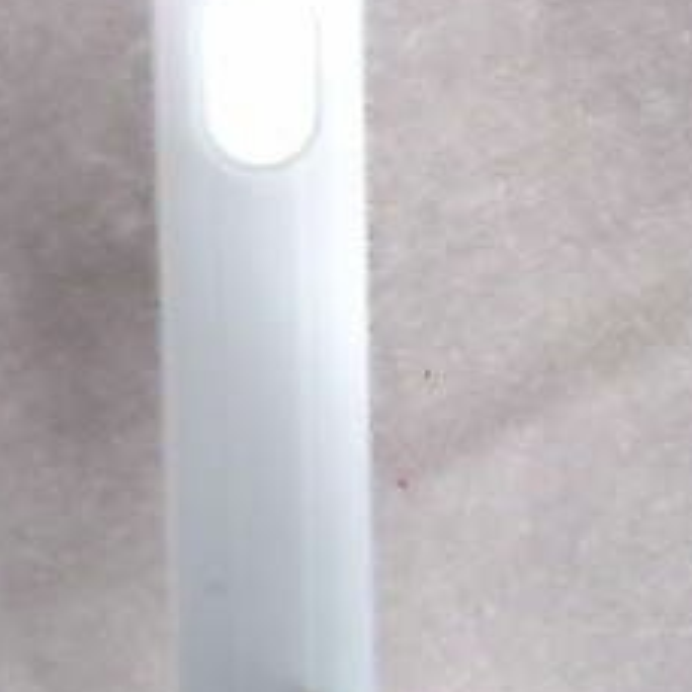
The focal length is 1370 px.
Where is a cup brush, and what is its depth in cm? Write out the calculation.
Location: (259, 308)
Edges: (168, 493), (371, 489)
Size in pixels = sqrt((371 - 168)^2 + (493 - 489)^2) = 203 px
Actual size ≈ 1.7 cm
Distance from the camera = focal length * actual size / size in pixels = 1370 * 1.7 / 203 = 11.5 cm
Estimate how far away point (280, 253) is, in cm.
11.5
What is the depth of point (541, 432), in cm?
33.1
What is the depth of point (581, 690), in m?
0.32
